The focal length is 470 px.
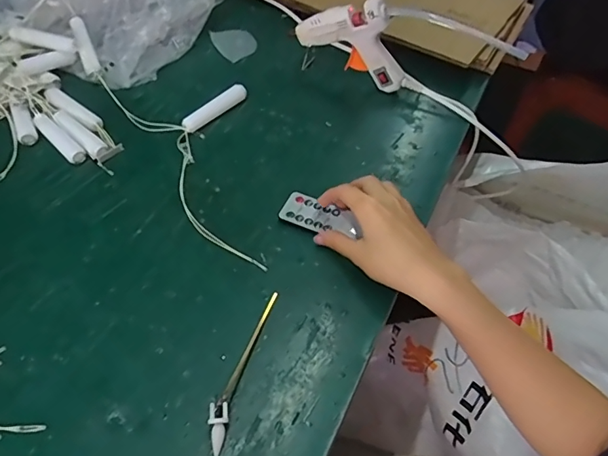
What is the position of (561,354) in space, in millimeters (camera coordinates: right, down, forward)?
(327, 161, 598)

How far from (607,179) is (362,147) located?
375 mm

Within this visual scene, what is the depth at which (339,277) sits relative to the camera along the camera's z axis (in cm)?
42.7

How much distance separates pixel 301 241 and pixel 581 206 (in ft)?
2.11

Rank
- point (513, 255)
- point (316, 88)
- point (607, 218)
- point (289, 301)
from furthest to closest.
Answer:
point (607, 218), point (513, 255), point (316, 88), point (289, 301)

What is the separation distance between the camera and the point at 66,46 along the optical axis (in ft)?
1.96

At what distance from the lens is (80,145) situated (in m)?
0.51

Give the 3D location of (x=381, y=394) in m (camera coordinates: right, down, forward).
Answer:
(0.141, 0.302, 0.854)

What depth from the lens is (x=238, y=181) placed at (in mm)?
508

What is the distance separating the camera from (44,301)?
417 millimetres

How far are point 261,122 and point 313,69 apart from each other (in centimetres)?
12.8

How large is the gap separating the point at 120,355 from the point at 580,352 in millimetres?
530

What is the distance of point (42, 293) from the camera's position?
0.42 m

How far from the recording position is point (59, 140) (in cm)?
52.3

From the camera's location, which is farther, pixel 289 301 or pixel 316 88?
pixel 316 88

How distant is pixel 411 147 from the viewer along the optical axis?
0.54 meters

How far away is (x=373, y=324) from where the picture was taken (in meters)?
0.40

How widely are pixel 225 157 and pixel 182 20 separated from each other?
0.819 ft

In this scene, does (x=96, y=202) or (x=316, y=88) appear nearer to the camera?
(x=96, y=202)

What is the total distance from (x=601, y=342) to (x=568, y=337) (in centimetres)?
4.1

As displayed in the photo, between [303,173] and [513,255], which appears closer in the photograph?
[303,173]

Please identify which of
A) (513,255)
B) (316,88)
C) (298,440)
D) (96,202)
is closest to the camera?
(298,440)

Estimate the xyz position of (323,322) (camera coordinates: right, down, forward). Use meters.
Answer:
(0.017, 0.081, 0.405)
